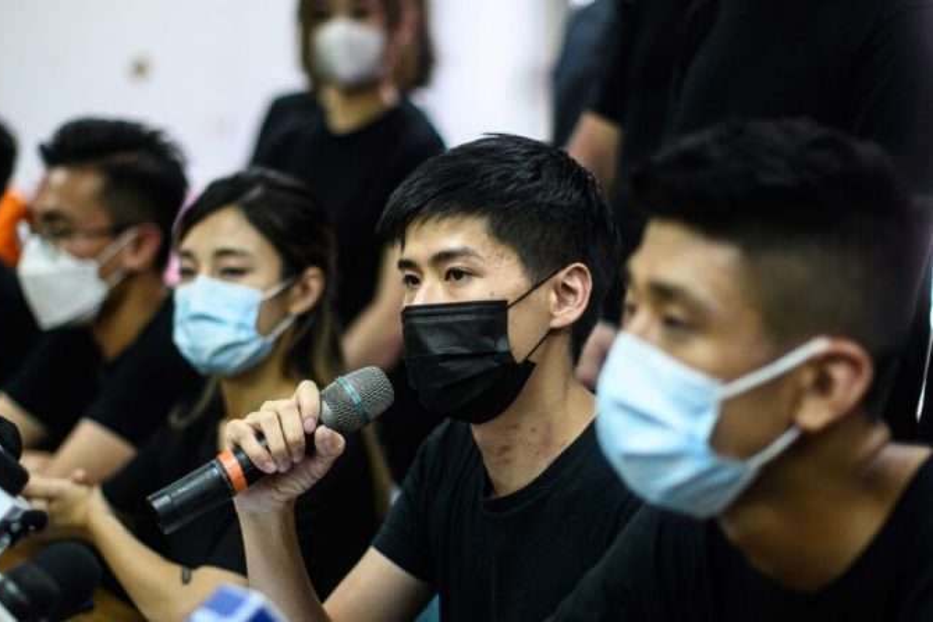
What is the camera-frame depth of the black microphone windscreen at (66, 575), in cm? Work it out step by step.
Edge pixels: (65, 541), (65, 621)
Actual size across the line of sight ≈ 6.2 cm
Size in the image = 621 - 541 = 80 px
Focal length ≈ 3380 px
Distance = focal length · actual size / size in the image = 3380 · 6.2 / 80 = 261.9 cm
